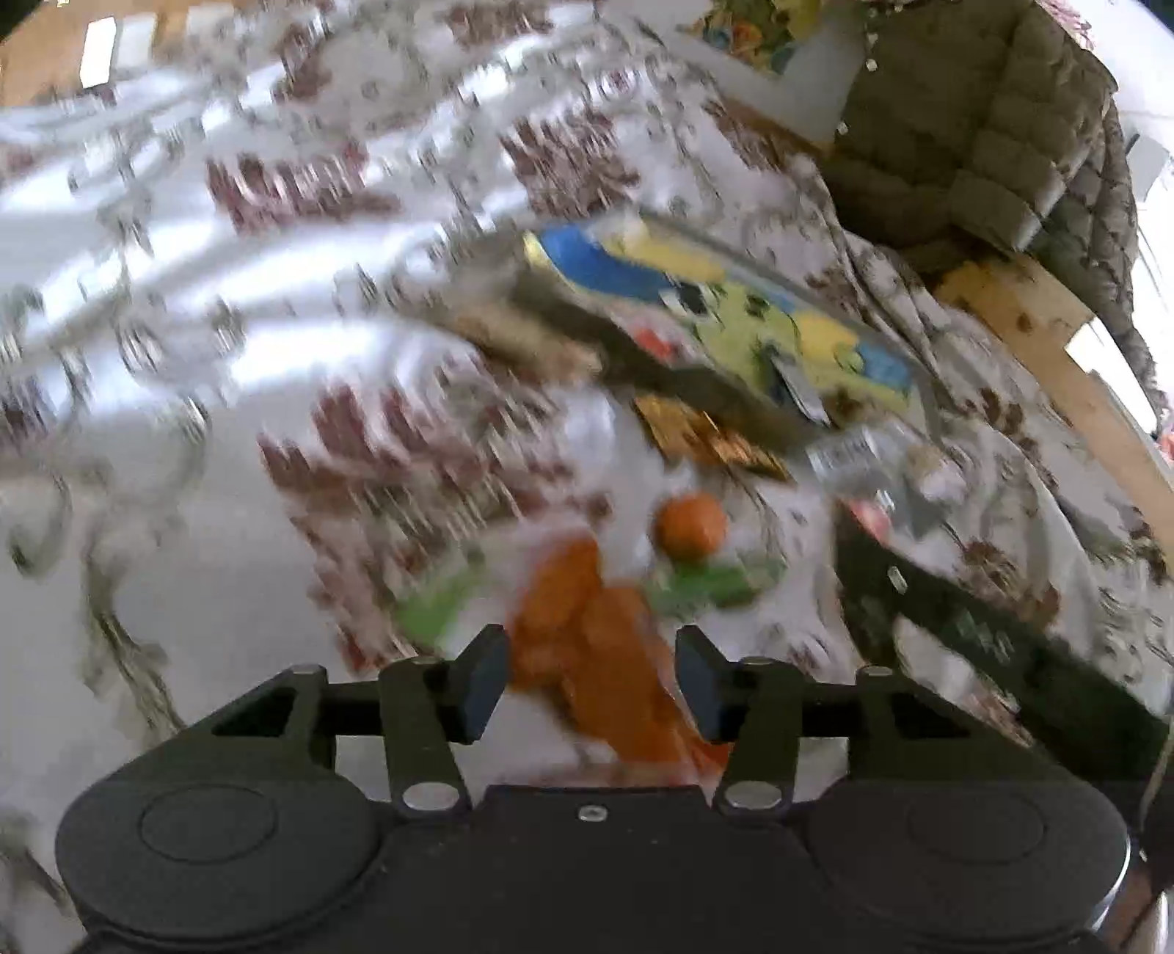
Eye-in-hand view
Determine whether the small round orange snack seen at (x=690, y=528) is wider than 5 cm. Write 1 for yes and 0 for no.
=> 0
